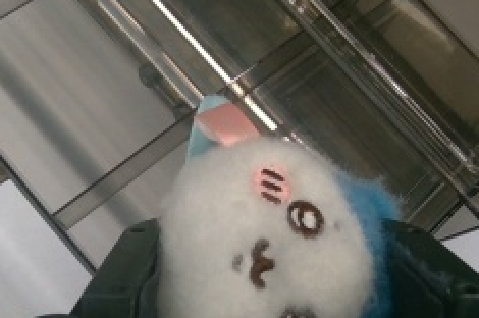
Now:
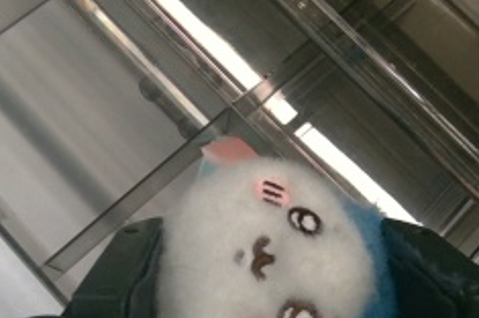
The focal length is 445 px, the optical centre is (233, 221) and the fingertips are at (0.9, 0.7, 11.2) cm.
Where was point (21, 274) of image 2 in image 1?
[17, 242]
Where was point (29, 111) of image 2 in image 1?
[30, 89]
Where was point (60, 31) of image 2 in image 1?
[63, 17]
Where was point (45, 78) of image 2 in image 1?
[47, 60]
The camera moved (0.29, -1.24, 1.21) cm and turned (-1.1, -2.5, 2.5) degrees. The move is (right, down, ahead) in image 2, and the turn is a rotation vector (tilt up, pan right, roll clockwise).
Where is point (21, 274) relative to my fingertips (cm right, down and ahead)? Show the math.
In image 1: (17, 242)
Lens distortion: small
Corrected for the turn = (17, 242) rotated by (1.1, 2.5, -2.5) degrees = (42, 242)
Shift in y = 242 - 274 = -32 px
Pixels from centre = 242 - 221 = 21 px
Depth = (focal length * move down - pixels from centre * move ahead) / shift = (445 * (-1.24) - 21 * 1.21) / (-32) = (-551.8 - 25.41) / (-32) = -577.21 / (-32) = 18.0 cm
Right of the camera = (x - centre x) * depth / focal length = (21 - 233) * 18.0 / 445 = -8.6 cm
Down from the camera = (y - centre y) * depth / focal length = (274 - 221) * 18.0 / 445 = 2.1 cm
Offset = (right, down, depth) - fingertips = (-8.6, 2.1, 18.0) - (0.9, 0.7, 11.2) = (-9.5, 1.4, 6.8) cm
Between the fingers? no
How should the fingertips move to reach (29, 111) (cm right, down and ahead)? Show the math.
In image 1: (30, 89)
Lens distortion: small
Corrected for the turn = (30, 89) rotated by (1.1, 2.5, -2.5) degrees = (46, 91)
Shift in y = 91 - 111 = -20 px
Pixels from centre = 91 - 221 = -130 px
Depth = (focal length * move down - pixels from centre * move ahead) / shift = (445 * (-1.24) - (-130) * 1.21) / (-20) = (-551.8 - (-157.3)) / (-20) = -394.5 / (-20) = 19.7 cm
Right of the camera ~ -9.2 cm
Down from the camera ~ -5.0 cm
Offset = (right, down, depth) - fingertips = (-9.2, -5.0, 19.7) - (0.9, 0.7, 11.2) = (-10.1, -5.7, 8.5) cm
Between the fingers? no
